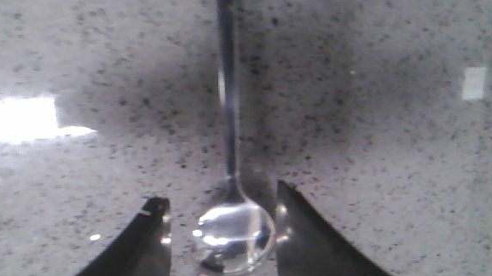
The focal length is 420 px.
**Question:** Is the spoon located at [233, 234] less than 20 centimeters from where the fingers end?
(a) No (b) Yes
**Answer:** (b) Yes

